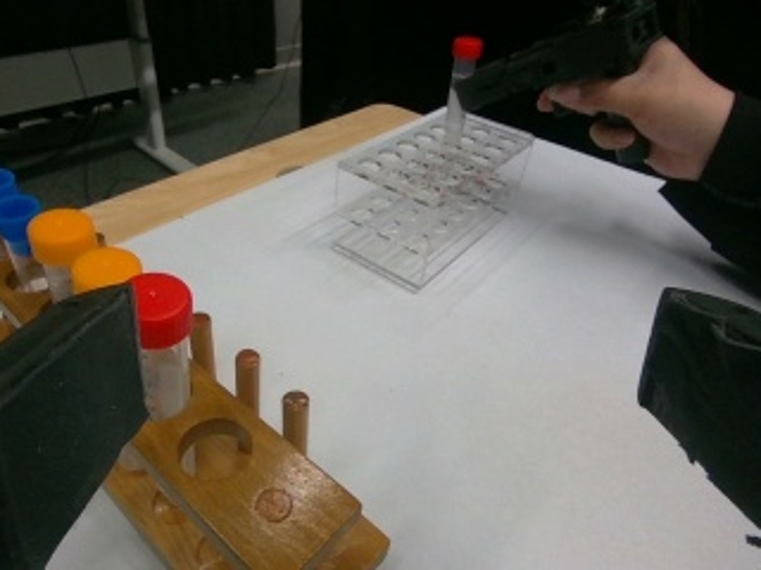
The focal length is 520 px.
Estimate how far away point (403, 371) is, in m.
0.305
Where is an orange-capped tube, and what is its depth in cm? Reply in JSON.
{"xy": [60, 229], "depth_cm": 17.6}
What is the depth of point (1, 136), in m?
1.856
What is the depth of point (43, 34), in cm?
173.7
